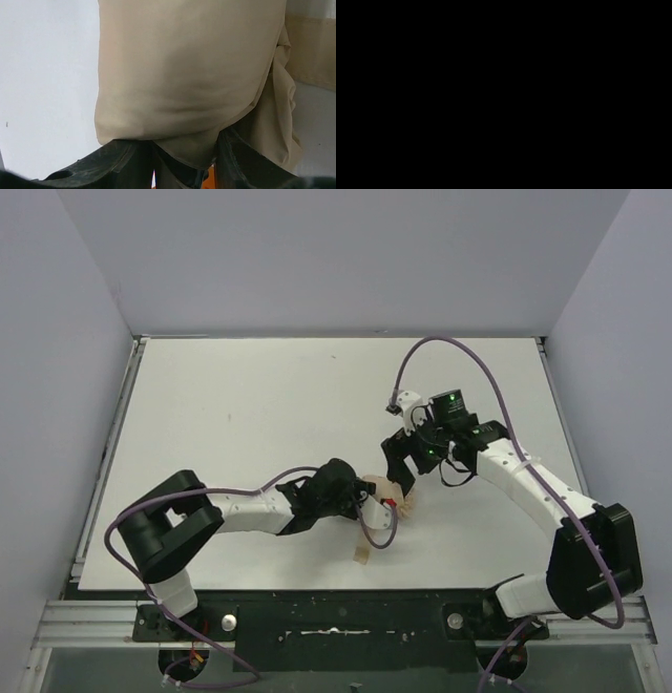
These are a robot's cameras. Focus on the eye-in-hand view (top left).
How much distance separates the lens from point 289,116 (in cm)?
12.5

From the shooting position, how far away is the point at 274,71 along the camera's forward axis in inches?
4.86

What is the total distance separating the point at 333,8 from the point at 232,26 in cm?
5.2

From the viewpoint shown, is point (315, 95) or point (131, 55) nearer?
point (131, 55)

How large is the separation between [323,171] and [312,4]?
80 mm

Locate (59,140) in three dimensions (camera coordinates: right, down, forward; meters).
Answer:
(-0.123, 0.054, 0.349)

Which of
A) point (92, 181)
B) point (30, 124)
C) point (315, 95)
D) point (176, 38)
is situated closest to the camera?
point (92, 181)

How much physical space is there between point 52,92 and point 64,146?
2.46 inches

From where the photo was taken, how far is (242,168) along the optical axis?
8.0 cm

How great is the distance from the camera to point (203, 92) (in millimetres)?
103

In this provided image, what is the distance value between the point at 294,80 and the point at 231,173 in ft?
0.239

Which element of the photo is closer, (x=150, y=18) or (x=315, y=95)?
(x=150, y=18)

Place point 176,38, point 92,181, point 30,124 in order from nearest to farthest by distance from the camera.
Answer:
point 92,181, point 176,38, point 30,124

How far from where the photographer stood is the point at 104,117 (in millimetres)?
113

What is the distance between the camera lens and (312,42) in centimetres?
12.5

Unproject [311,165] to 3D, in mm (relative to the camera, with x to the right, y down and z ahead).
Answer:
(71, 35, 139)

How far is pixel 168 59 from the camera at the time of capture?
10.0 centimetres

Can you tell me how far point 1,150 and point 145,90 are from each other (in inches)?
20.47

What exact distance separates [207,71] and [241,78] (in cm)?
1.4

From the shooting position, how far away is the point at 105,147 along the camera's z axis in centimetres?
10.1

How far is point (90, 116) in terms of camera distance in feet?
0.934

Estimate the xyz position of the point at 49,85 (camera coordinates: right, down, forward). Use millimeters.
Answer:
(-128, -10, 331)

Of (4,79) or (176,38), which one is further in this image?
(4,79)
